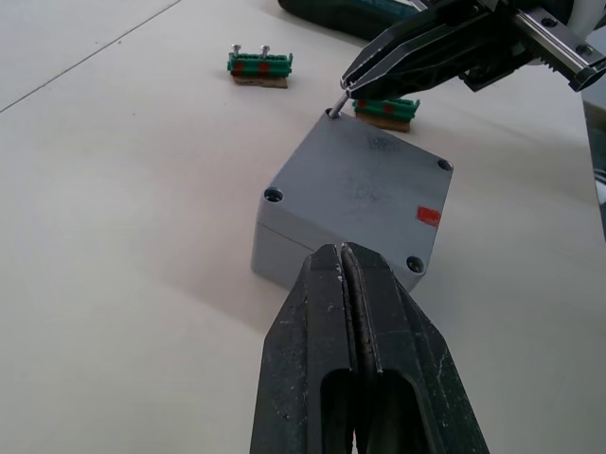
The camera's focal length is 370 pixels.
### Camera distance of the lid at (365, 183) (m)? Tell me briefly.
0.168m, roughly.

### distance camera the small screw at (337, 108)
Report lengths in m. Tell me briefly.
About 0.189m from the camera.

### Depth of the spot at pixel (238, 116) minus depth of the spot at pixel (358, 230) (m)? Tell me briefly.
0.109m farther.

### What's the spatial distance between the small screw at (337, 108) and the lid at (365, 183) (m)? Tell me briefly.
It comes to 0.047m.

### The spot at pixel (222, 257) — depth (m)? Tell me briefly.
0.194m or so.

